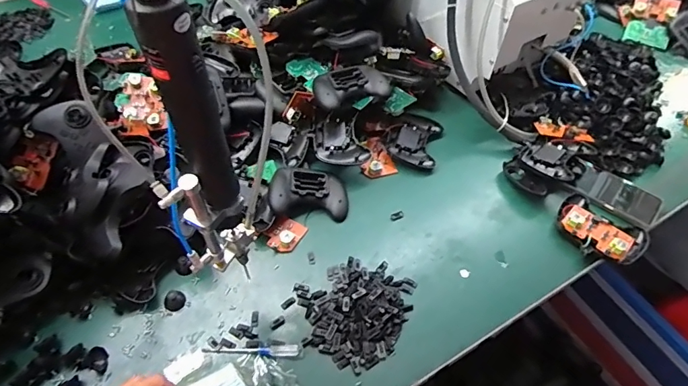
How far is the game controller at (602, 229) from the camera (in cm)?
64.8
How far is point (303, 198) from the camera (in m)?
0.65
